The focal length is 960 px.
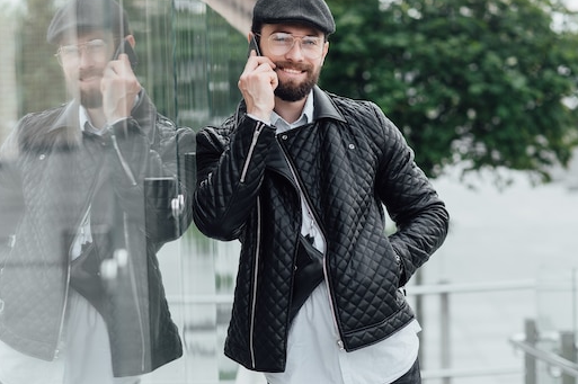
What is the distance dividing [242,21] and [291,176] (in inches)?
1341

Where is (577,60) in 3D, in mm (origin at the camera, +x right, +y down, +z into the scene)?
(2118, -968, 7028)

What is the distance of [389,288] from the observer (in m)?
2.31

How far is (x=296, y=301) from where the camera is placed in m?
2.30

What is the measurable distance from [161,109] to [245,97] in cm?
20

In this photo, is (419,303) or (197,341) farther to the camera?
(419,303)

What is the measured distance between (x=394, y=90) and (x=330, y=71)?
580 millimetres

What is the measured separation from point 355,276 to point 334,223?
134 mm

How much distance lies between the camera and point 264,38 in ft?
7.70

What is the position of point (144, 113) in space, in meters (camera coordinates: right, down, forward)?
(-0.30, -0.16, 1.98)

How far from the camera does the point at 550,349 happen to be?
16.6ft

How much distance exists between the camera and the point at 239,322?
235 cm

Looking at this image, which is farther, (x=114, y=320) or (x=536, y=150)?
(x=536, y=150)

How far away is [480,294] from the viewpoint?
35.1 ft

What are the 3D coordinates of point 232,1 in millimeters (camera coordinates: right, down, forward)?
(-2136, -7221, 36362)

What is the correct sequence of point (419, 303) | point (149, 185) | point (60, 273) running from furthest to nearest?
point (419, 303), point (149, 185), point (60, 273)

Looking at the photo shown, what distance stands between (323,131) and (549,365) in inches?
128

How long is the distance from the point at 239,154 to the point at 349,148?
12.2 inches

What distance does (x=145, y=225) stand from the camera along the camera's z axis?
197 centimetres

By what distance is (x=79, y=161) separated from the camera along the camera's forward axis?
1620mm

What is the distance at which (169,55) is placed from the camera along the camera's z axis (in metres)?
2.29

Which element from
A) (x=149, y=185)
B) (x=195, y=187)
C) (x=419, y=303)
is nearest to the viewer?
(x=149, y=185)

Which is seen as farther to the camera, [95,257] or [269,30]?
[269,30]
